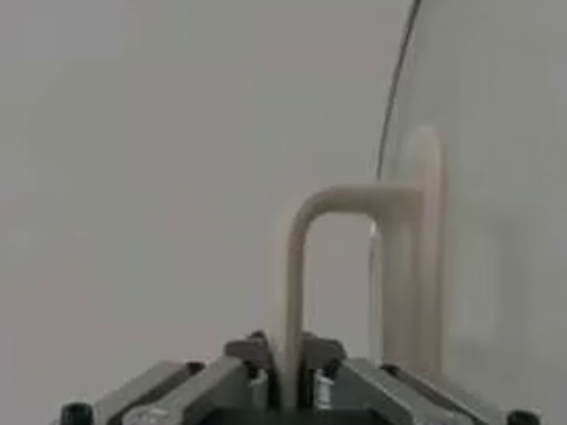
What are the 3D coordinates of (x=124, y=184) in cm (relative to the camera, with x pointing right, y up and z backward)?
(-14.3, 2.5, -60.4)

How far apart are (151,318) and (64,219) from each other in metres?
0.119

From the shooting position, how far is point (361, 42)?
1.882ft

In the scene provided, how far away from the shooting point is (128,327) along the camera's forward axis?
615 mm

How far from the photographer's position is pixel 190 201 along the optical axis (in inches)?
23.60

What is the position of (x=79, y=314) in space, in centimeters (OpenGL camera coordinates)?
(-18.7, -9.3, -61.9)

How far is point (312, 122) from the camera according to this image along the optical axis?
583 millimetres

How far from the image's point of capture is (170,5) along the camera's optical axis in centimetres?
58.6

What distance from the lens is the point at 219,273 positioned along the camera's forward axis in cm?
60.3

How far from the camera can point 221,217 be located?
0.598 metres

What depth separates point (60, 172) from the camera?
0.607 m

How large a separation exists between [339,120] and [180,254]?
18.3cm

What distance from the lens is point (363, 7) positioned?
571mm

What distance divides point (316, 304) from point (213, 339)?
98 mm

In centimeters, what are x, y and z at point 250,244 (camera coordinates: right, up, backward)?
(-3.0, -2.8, -60.0)

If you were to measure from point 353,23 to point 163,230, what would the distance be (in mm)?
244

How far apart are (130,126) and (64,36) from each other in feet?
0.333

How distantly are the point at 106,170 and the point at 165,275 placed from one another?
0.356 feet
